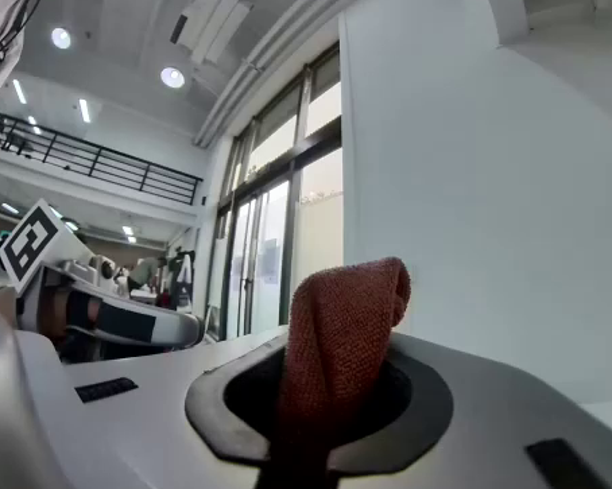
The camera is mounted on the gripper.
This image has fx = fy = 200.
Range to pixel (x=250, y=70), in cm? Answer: 329.6
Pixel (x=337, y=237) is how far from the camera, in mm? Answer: 1719
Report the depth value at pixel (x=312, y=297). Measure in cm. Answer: 8.0
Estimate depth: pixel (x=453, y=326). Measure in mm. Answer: 691
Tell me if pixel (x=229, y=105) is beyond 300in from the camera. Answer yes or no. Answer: no
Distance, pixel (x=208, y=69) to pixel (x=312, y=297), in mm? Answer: 5697
